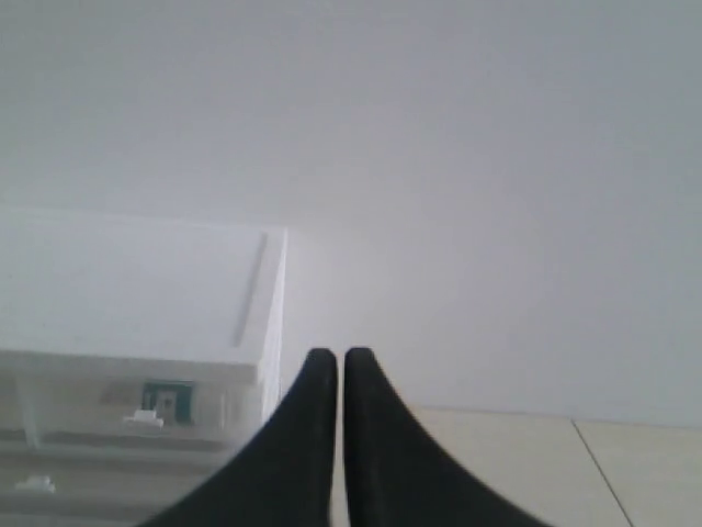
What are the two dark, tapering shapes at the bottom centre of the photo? They are the fingers of a gripper.
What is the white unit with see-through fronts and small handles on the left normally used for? It is used for storing small items.
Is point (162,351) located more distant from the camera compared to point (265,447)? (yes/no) yes
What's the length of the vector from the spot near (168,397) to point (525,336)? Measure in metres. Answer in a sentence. A string stretched from the spot near (168,397) to point (525,336) would measure 0.407 metres.
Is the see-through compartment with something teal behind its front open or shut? Shut
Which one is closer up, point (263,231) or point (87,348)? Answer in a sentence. Looking at point (263,231) and point (87,348), what sits nearer the lens is point (87,348).
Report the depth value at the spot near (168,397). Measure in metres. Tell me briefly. The camera depth at the spot near (168,397) is 0.402 metres.
